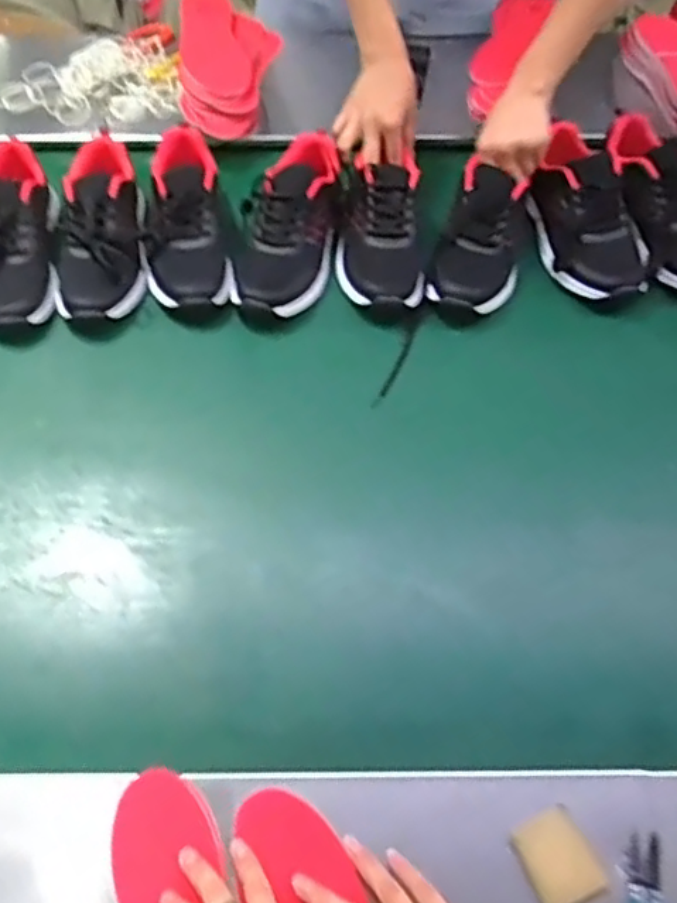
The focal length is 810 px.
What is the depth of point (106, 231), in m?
0.901
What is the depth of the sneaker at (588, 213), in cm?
95.6
